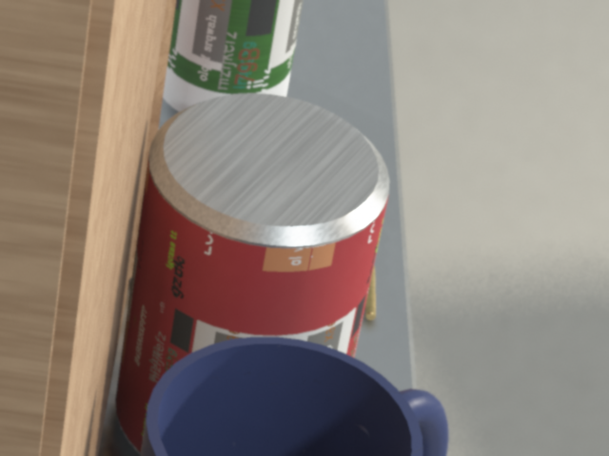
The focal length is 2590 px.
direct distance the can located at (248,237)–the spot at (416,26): 6.0 feet.
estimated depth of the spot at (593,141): 8.1 feet.
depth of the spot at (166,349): 2.6 feet.
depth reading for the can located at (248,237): 2.5 feet.
